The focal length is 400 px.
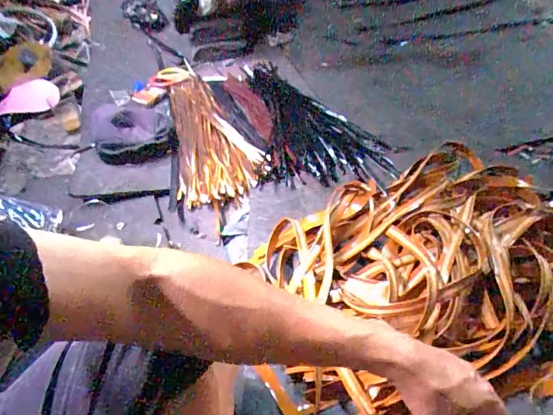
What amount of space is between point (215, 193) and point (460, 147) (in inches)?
18.06

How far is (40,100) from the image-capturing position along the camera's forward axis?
1.12 m

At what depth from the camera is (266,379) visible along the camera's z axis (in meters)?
0.52

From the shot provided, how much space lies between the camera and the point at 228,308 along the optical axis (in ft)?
1.07

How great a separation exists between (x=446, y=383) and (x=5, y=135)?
1177mm

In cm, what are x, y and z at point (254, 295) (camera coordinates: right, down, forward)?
(-1.8, 7.3, 33.8)

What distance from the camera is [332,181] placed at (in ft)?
2.49

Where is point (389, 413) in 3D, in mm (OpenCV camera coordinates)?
(127, 230, 466)

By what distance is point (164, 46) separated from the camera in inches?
56.96

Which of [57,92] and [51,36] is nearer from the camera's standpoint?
[57,92]

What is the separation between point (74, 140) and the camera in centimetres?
104.5

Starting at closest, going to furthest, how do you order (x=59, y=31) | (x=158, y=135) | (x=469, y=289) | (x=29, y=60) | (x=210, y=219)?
(x=469, y=289)
(x=210, y=219)
(x=158, y=135)
(x=29, y=60)
(x=59, y=31)

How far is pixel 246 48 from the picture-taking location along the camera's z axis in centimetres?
120.3

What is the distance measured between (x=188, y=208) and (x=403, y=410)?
51.5cm

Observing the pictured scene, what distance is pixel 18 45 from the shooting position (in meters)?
1.33

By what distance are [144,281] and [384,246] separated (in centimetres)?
36.4

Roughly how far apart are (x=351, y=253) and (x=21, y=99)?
1.06 m

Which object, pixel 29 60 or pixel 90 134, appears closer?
pixel 90 134

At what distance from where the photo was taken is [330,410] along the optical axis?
0.49 meters

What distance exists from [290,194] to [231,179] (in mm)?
144

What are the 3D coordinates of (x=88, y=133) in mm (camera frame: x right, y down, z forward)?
(-487, -192, 1041)

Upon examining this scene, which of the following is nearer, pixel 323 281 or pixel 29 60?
pixel 323 281

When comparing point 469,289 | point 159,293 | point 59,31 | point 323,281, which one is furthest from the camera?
point 59,31
